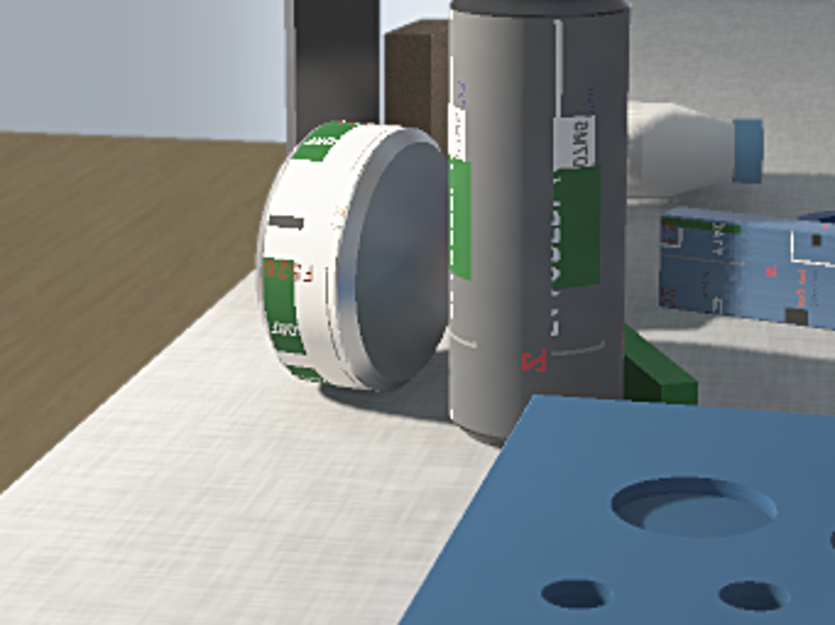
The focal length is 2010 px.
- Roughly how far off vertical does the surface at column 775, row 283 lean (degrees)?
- 0°
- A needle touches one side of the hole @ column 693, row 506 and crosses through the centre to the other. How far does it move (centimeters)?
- 4.0 cm
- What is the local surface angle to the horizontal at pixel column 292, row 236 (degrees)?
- 70°
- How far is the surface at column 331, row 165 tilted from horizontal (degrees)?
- 35°
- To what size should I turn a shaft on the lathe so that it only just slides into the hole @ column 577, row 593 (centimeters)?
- 1.6 cm
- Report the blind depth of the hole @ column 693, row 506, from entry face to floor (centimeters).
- 0.4 cm
